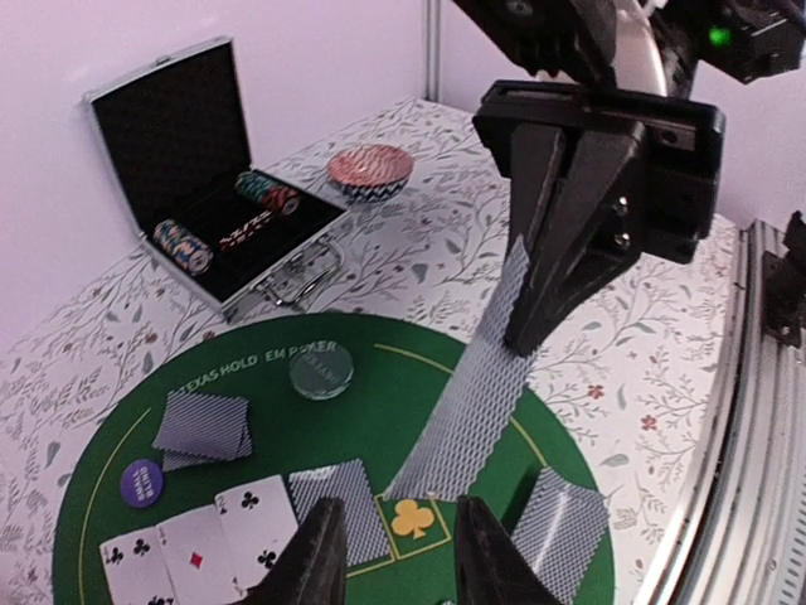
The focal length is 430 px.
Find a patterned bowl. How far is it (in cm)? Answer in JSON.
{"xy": [359, 167], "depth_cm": 60.1}
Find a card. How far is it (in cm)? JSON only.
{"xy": [135, 570], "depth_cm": 25.4}
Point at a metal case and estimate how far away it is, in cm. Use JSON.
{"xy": [153, 192], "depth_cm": 48.7}
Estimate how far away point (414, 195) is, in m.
0.602
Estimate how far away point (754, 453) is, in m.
0.313
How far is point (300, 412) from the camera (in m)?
0.368
